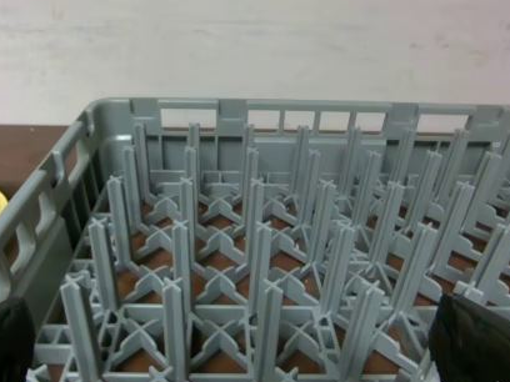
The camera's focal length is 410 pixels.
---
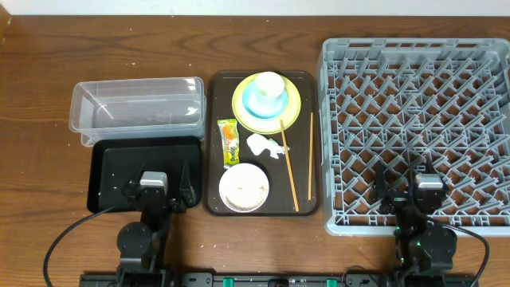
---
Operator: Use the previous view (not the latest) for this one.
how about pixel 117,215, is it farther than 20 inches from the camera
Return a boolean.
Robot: false
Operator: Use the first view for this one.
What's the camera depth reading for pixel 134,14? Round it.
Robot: 20 inches
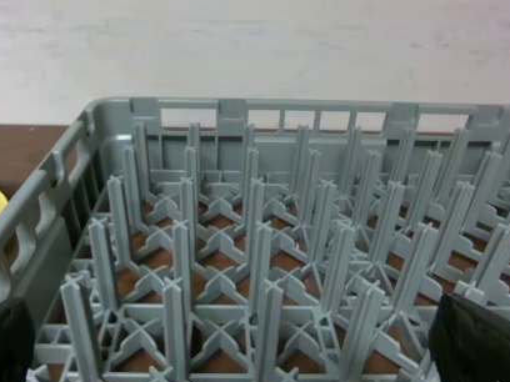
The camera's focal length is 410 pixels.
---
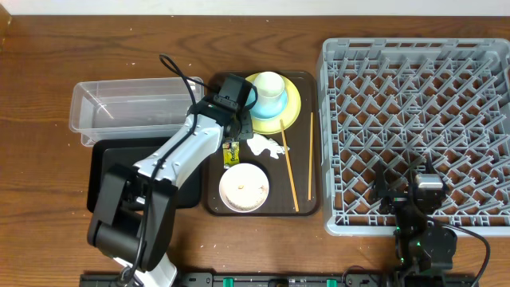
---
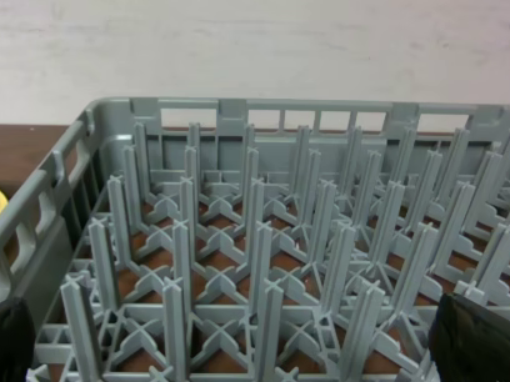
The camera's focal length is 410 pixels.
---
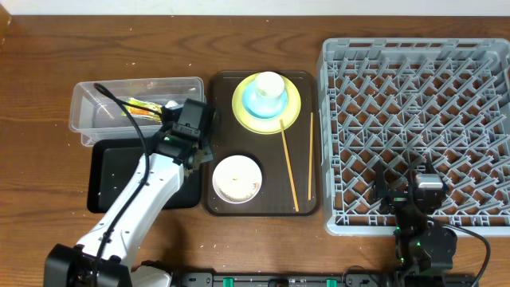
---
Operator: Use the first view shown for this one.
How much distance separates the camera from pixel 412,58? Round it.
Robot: 22 inches
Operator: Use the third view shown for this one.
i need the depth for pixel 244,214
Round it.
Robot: 15 inches
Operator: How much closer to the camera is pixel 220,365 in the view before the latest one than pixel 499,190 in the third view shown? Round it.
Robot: 8 inches
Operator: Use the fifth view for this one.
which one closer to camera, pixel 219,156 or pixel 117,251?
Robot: pixel 117,251
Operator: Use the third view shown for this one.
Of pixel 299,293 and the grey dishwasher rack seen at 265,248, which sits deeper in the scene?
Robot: pixel 299,293
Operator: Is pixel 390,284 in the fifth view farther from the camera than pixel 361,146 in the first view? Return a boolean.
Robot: false
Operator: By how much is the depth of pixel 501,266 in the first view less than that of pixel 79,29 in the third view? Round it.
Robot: 8 inches
